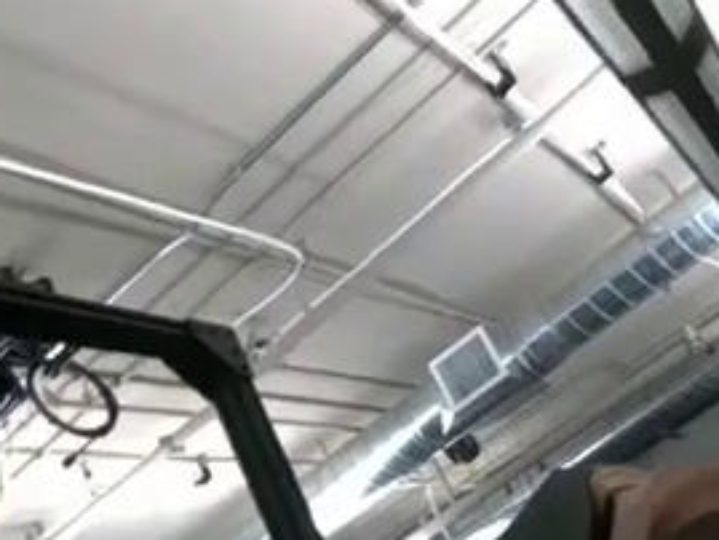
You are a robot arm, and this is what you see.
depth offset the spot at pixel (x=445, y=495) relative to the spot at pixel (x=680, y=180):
1.08 m
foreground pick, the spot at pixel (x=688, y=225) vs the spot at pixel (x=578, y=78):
the spot at pixel (x=578, y=78)
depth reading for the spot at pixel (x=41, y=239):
2.82 m
